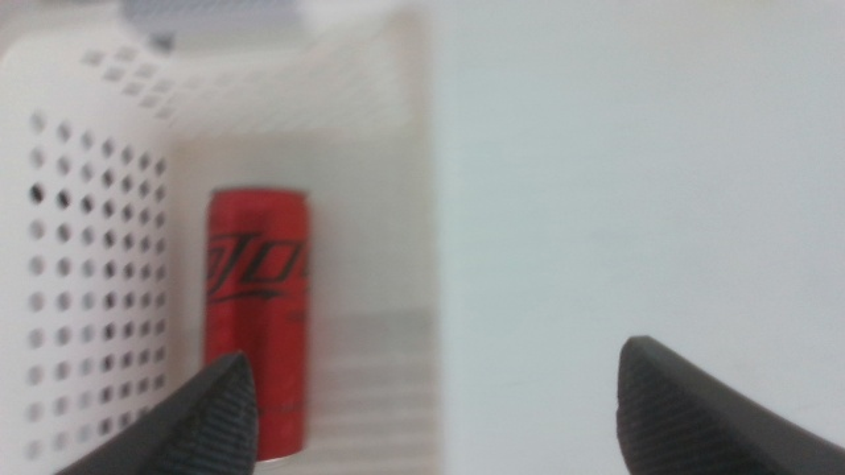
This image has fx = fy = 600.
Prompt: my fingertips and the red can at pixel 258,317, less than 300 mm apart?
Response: Yep.

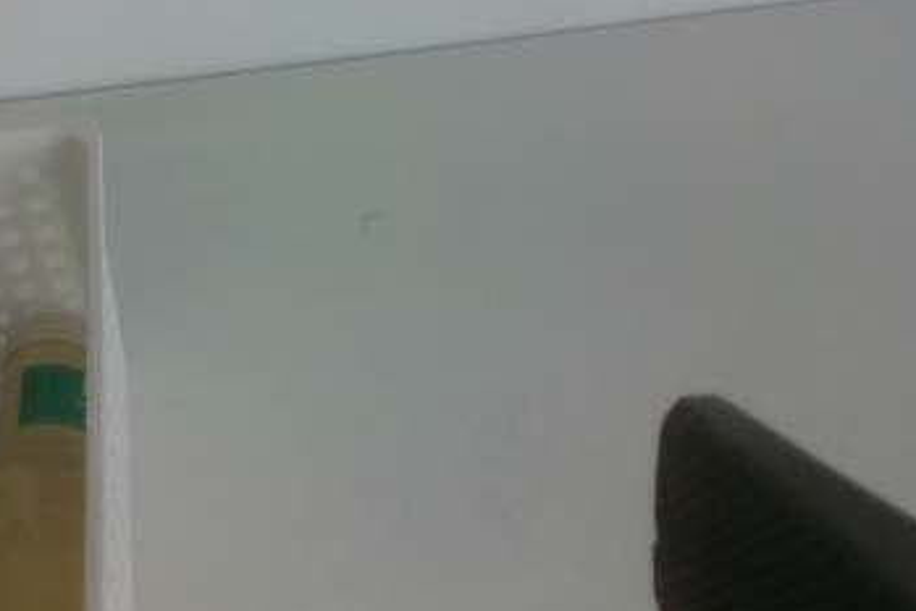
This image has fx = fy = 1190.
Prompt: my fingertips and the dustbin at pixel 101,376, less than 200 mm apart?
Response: Nope.

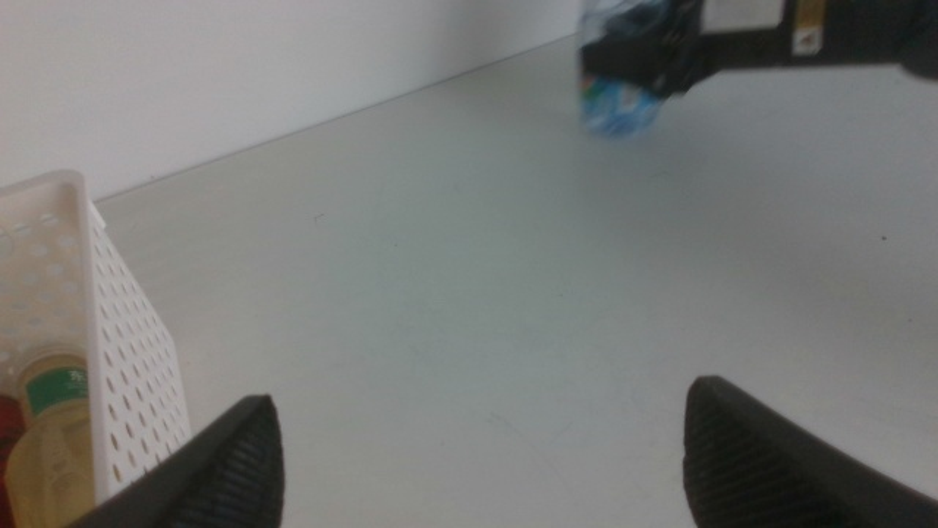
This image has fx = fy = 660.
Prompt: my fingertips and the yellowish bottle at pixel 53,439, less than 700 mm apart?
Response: Yep.

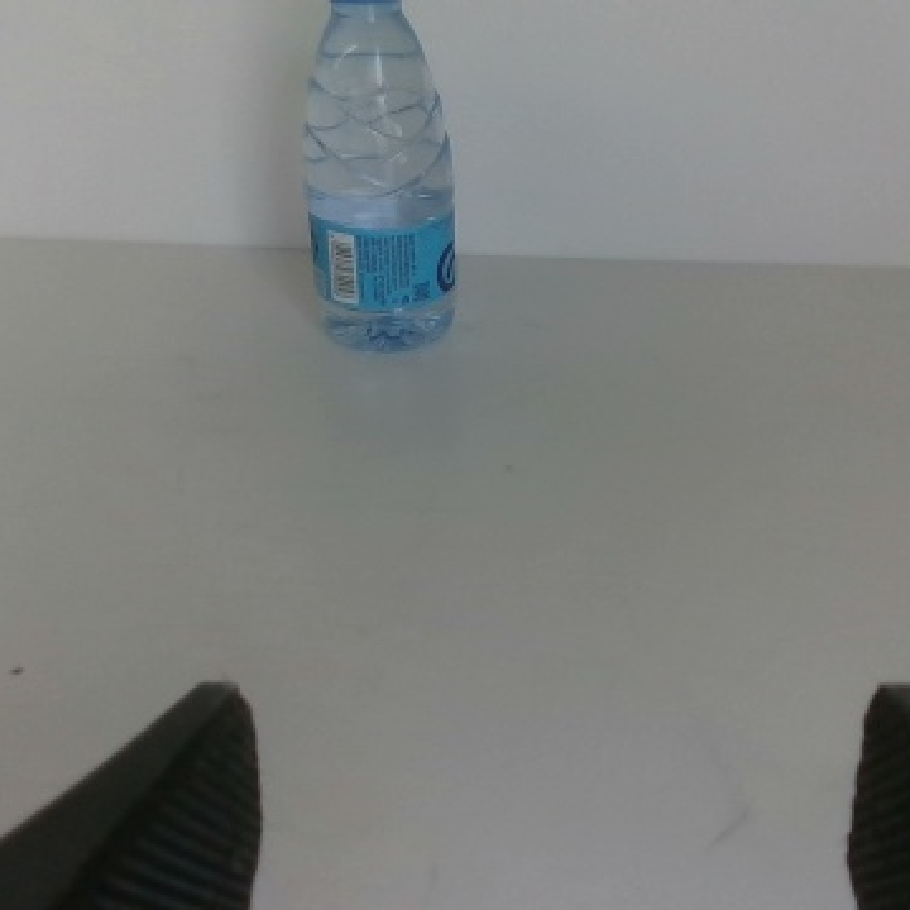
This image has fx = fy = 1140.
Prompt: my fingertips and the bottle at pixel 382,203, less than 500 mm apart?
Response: Yep.

